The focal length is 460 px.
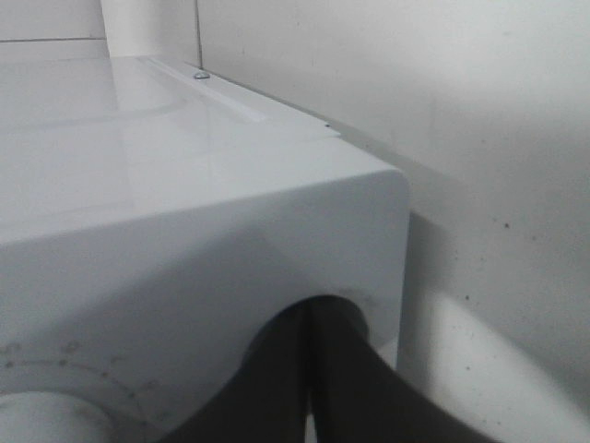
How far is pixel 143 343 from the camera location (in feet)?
0.292

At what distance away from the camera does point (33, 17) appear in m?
0.687

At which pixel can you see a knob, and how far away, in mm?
(36,415), 79 mm

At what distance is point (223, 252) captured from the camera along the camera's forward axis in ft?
0.302

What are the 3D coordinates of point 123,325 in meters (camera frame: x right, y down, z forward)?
(-0.032, 0.022, 0.086)

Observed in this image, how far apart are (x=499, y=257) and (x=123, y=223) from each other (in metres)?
0.084

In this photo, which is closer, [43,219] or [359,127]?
[43,219]

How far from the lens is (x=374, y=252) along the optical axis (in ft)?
0.357

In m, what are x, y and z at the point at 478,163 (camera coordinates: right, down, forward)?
(0.045, -0.010, 0.114)

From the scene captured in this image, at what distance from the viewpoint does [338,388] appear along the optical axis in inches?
3.07

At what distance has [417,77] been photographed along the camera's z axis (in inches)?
5.18

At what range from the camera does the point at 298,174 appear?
0.104 metres

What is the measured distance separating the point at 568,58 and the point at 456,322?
0.229ft

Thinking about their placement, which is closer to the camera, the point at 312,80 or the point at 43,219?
the point at 43,219

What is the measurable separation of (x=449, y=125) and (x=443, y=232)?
0.029m

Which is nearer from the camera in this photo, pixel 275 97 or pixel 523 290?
pixel 523 290

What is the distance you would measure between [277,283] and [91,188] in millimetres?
43

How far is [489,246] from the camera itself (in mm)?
113

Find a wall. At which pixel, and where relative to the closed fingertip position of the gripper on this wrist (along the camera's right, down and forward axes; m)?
[480,112], offset (0.045, -0.054, -0.008)
